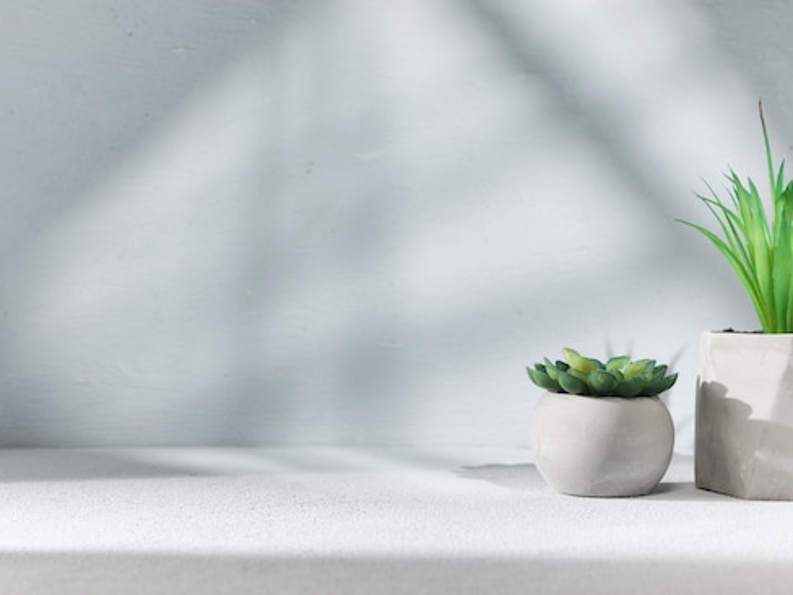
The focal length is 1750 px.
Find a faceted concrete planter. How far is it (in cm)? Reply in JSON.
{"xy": [784, 416], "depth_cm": 88.9}
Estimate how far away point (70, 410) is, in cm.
106.9
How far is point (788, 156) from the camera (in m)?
1.08
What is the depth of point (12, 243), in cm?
107.2
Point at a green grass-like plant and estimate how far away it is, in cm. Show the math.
Pixel: (777, 239)
Edge pixels: (759, 103), (790, 332)
Size in pixels = sqrt((790 - 759)^2 + (332 - 103)^2) = 231 px
True size: about 12.1 cm
Distance from the camera = focal length * true size / size in pixels = 1750 * 12.1 / 231 = 91.7 cm
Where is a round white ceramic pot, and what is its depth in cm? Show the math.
Pixel: (602, 444)
Edge pixels: (532, 439), (673, 447)
Size in pixels = sqrt((673 - 532)^2 + (447 - 439)^2) = 141 px
True size: about 7.2 cm
Distance from the camera = focal length * true size / size in pixels = 1750 * 7.2 / 141 = 89.4 cm
